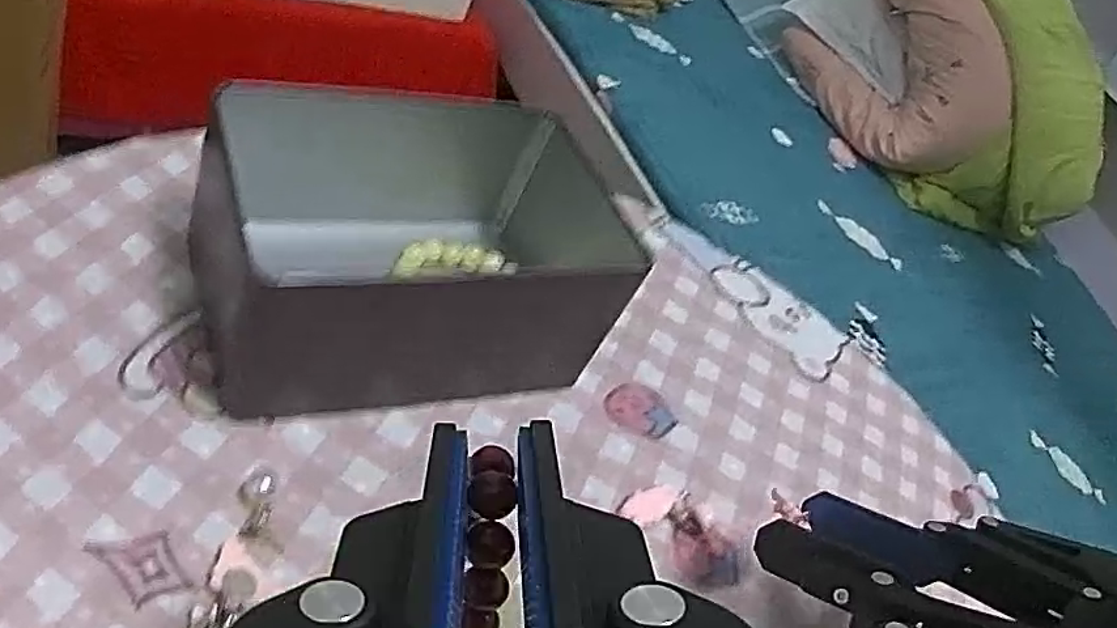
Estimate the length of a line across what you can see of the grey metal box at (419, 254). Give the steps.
Actual size ≈ 11.5 cm
Edges: (404, 96), (433, 401)
Size in pixels = √((433 - 404)² + (401 - 96)²) = 306 px
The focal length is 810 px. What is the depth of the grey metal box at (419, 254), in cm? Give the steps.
Depth = focal length · actual size / size in pixels = 810 · 11.5 / 306 = 30.4 cm
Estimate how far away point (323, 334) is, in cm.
23.7
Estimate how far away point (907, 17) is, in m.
1.416
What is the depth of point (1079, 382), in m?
1.157
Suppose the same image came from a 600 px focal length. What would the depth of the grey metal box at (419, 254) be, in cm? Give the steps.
Depth = focal length · actual size / size in pixels = 600 · 11.5 / 306 = 22.5 cm
